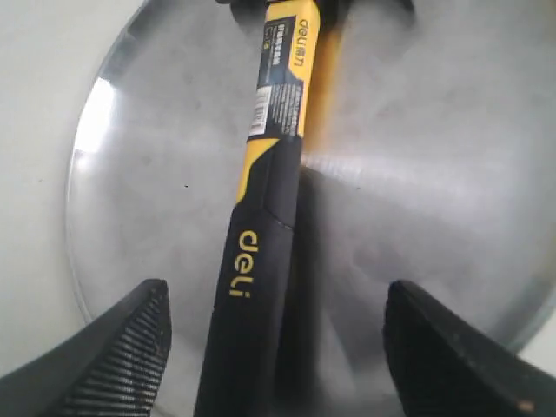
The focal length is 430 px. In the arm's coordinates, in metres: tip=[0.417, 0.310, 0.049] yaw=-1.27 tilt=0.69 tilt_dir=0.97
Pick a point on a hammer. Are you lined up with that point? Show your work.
Hammer: pixel (246, 321)
Going straight down, the gripper lands at: (349, 298)
Error right in the picture ≈ -0.031 m
Error up in the picture ≈ -0.008 m
Picture right, in the arm's axes = (cos(yaw), sin(yaw)) = (cos(-1.27), sin(-1.27)) = (0.296, -0.955)
Picture up, in the arm's axes = (-sin(yaw), cos(yaw)) = (0.955, 0.296)
Move = error right × picture right + error up × picture up = -0.031 × (0.296, -0.955) + (-0.008) × (0.955, 0.296) = (-0.017, 0.027) m
Goal = tip + move = (0.417, 0.310) + (-0.017, 0.027) = (0.400, 0.337) m
Length of the move = √((-0.017)² + 0.027²) = 0.032 m
Lined up (within 0.02 m)? 0.032 ≥ 0.02, so no
